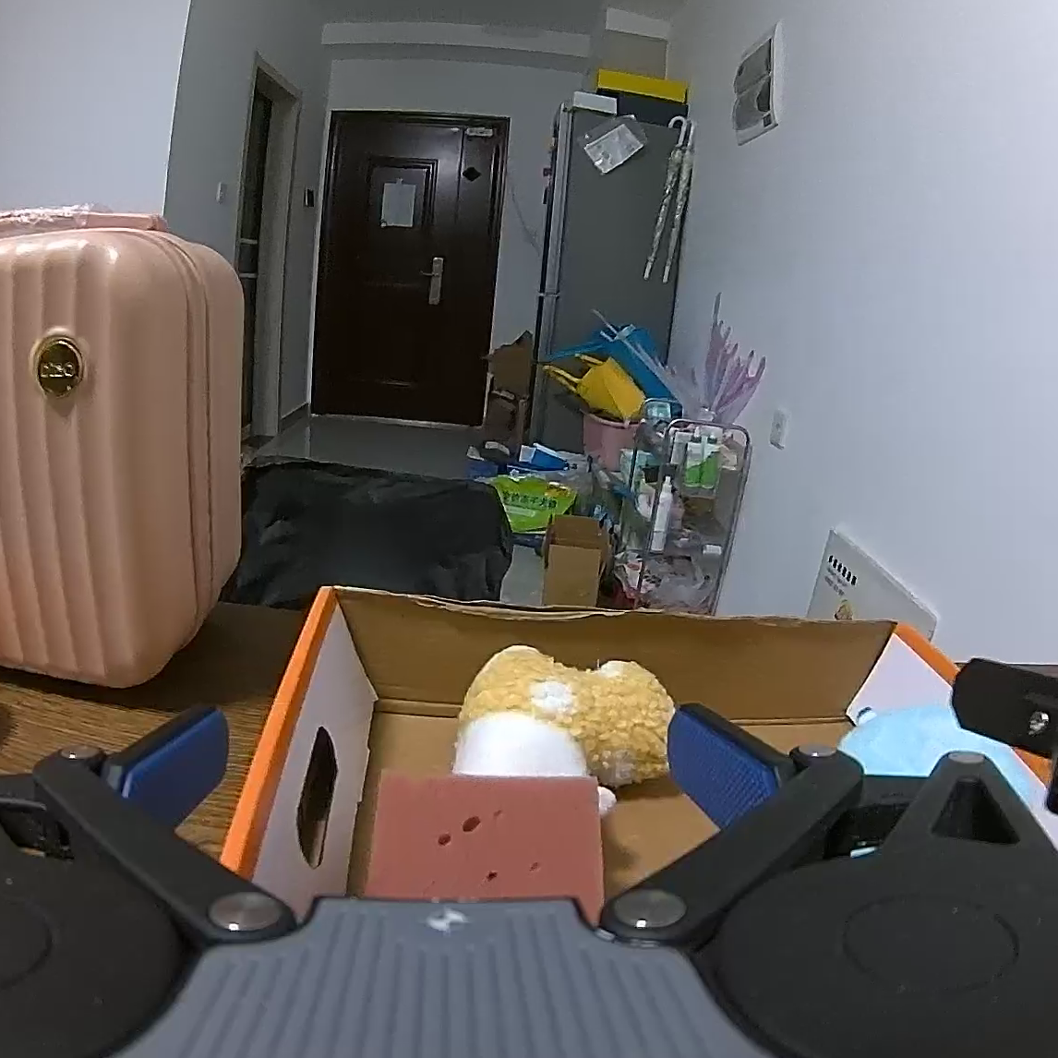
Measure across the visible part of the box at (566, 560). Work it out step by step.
True size: about 18.0 cm
Endpoints: (543, 560), (604, 562)
Size in pixels = sqrt((604 - 543)^2 + (562 - 560)^2) = 61 px
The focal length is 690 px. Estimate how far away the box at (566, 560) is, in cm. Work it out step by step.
Distance = focal length * true size / size in pixels = 690 * 18.0 / 61 = 203.6 cm
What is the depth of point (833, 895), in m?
0.056
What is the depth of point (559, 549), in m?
2.004
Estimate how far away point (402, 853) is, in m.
0.190
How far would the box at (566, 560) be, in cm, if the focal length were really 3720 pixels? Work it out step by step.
Distance = focal length * true size / size in pixels = 3720 * 18.0 / 61 = 1097.7 cm
